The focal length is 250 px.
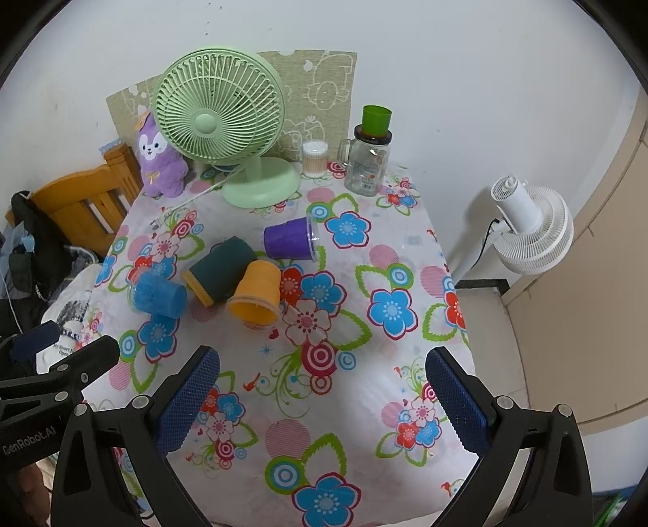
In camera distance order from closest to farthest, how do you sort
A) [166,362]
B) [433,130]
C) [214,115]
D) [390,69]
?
1. [214,115]
2. [166,362]
3. [390,69]
4. [433,130]

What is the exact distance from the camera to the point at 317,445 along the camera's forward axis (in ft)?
0.869

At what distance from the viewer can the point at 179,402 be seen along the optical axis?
7.0cm

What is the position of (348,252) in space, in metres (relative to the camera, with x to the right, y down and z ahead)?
(0.046, -0.042, 0.425)

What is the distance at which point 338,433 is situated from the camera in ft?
0.901

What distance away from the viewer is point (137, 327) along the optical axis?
1.090 feet

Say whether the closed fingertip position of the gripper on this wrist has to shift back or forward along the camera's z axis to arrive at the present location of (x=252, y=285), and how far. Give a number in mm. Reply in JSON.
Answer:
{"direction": "forward", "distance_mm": 180}

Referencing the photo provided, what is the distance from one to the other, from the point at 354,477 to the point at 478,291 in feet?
4.317

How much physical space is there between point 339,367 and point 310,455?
128 millimetres

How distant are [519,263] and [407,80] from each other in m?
0.536

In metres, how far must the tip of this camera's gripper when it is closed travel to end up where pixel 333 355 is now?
0.214

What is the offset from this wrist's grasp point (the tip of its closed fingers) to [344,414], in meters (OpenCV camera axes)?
(0.027, 0.141, 0.159)

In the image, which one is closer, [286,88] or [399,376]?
[399,376]

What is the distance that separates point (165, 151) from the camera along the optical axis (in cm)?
41.6

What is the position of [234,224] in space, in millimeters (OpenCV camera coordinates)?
(-168, -102, 454)

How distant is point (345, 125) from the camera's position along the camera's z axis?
0.497 m

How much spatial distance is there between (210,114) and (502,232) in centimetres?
74.6

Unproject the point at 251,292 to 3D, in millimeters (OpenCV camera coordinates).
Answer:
(-87, 19, 298)

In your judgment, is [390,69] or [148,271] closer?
[148,271]

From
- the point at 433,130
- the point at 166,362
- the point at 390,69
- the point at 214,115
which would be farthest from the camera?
the point at 433,130

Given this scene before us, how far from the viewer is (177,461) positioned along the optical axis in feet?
0.760

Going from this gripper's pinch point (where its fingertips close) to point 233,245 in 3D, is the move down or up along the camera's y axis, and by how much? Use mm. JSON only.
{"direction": "up", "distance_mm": 84}

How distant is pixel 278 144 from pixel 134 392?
591mm

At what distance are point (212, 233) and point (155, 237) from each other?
0.138m

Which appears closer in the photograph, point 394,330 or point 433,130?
point 394,330

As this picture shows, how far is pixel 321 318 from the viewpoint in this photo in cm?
36.0

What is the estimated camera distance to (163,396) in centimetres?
6.8
